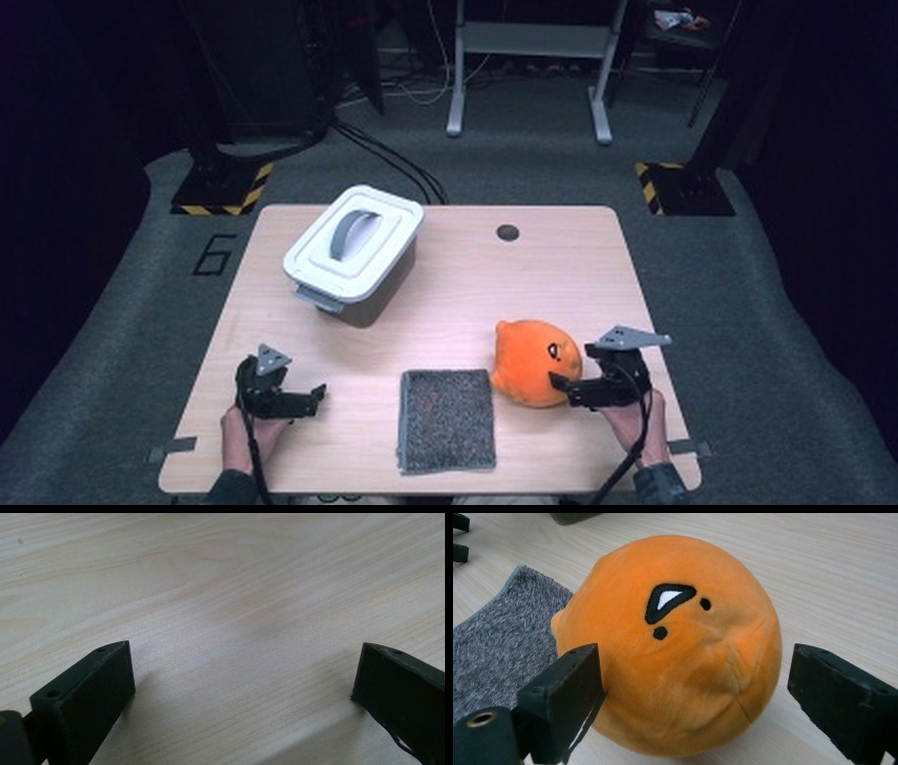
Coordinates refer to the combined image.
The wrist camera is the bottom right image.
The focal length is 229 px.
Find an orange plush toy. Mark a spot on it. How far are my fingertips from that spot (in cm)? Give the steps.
Where the fingertips would meet: pixel (693, 652), depth ~ 11.2 cm
Orange plush toy: pixel (674, 649), depth ~ 9.3 cm
Ahead = object depth - fingertip depth = 9.3 - 11.2 = -1.9 cm
Right of the fingertips ~ -0.9 cm
Down from the fingertips ~ -0.2 cm
Total distance = sqrt(ahead**2 + right**2 + down**2) = sqrt((-1.9)**2 + (-0.9)**2 + (-0.2)**2) = 2.1 cm
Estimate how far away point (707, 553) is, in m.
0.118
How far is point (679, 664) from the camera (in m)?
0.093
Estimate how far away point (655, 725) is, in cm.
9.7
